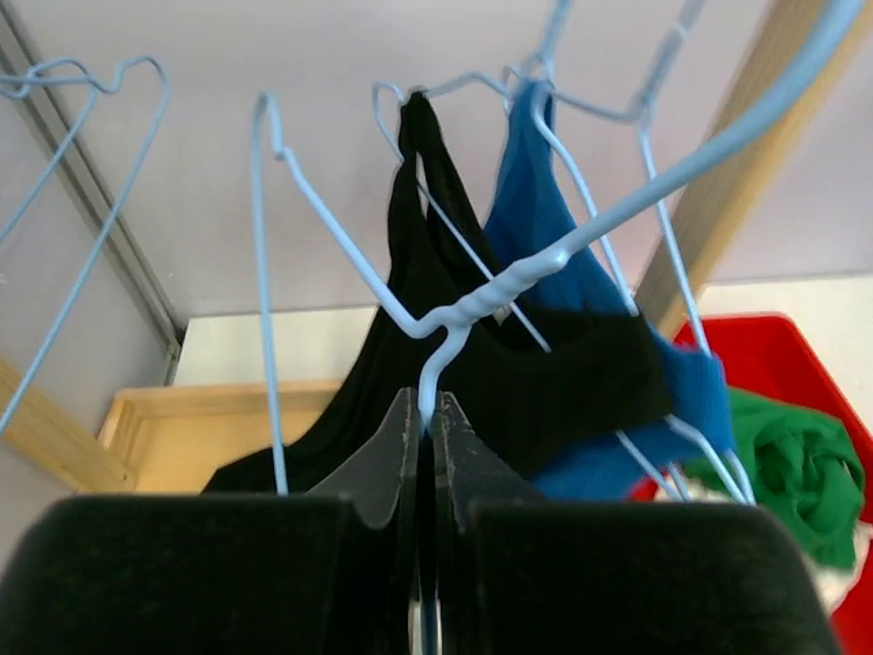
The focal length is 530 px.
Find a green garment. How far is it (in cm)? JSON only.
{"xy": [795, 450], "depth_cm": 56.7}
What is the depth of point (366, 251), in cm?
72.9
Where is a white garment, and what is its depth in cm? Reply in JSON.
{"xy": [835, 583], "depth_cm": 54.6}
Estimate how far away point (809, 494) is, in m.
0.546
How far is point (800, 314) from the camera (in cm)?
81.6
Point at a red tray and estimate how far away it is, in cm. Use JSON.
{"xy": [768, 360], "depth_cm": 72.9}
